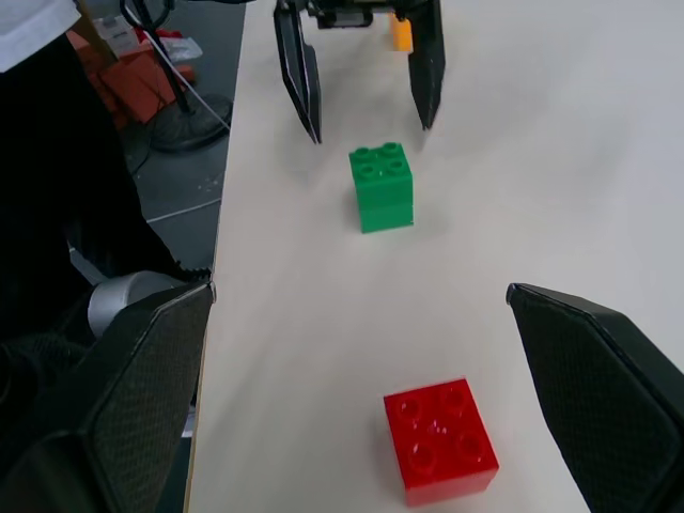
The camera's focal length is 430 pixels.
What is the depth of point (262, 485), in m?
0.164
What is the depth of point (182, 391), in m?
0.081
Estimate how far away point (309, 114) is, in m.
0.264
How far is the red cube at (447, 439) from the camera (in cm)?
13.9
